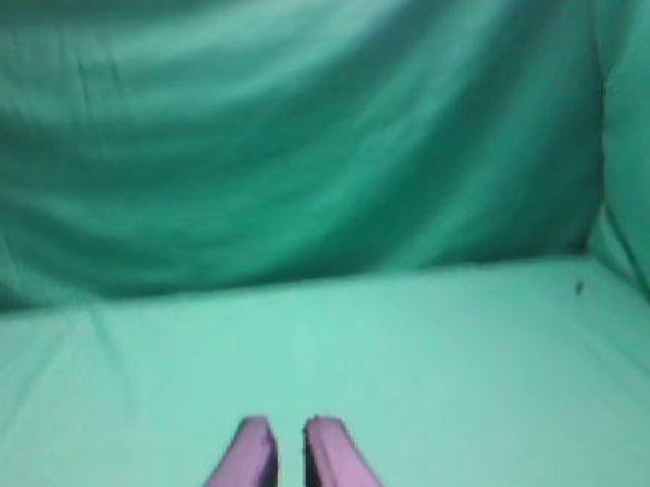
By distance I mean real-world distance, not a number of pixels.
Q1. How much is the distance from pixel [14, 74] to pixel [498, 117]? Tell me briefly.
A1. Best guess: 451 mm.

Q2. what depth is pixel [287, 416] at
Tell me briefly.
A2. Looks like 539 mm.

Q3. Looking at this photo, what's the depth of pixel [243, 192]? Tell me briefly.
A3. Looks like 719 mm.

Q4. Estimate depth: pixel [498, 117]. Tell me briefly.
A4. The camera is 685 mm from pixel [498, 117].

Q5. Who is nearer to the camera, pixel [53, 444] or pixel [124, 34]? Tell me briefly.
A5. Pixel [53, 444] is closer to the camera.

